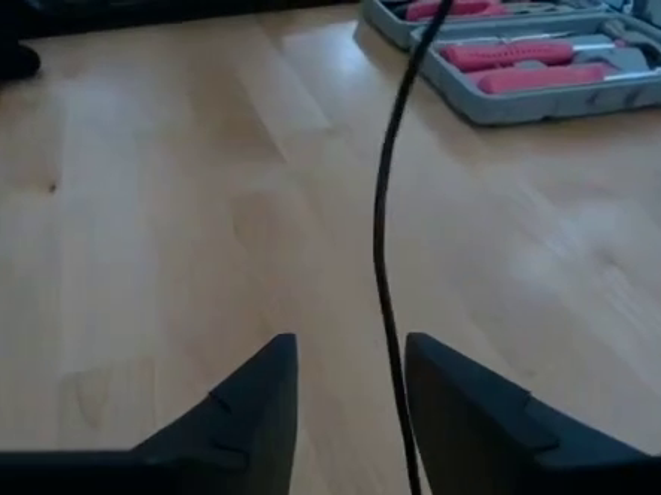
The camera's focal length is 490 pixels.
Compute the x-y correction (gripper frame, no approach) needed to point the gripper at the grey tool tray at (567, 102).
A) right 16.4 centimetres, then up 4.7 centimetres
B) left 16.4 centimetres, then up 4.7 centimetres
C) right 16.4 centimetres, then down 4.7 centimetres
D) left 16.4 centimetres, then down 4.7 centimetres
A) right 16.4 centimetres, then up 4.7 centimetres
